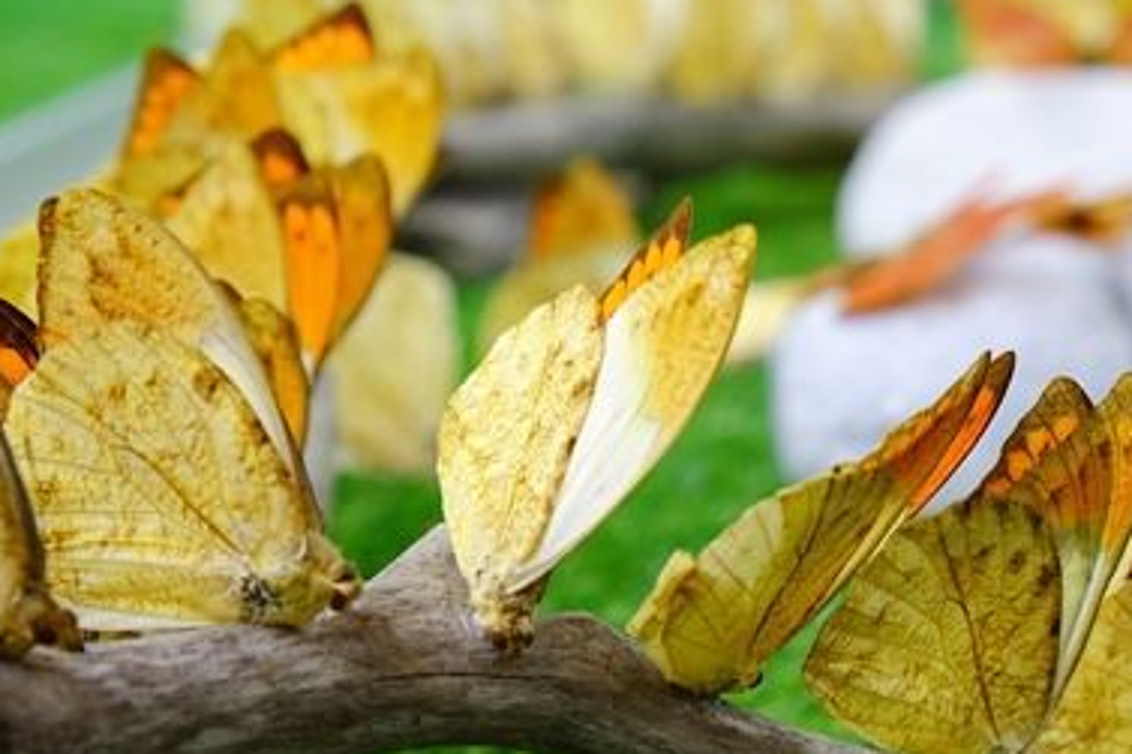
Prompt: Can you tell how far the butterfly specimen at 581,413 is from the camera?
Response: 40.3 cm

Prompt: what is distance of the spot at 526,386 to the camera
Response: 40.9 cm

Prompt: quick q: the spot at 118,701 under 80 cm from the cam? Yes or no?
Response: yes

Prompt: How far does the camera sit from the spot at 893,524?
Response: 40.8 cm

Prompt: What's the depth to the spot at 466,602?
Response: 40.2 cm

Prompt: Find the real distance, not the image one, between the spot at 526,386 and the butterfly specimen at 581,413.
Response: 0.9 cm

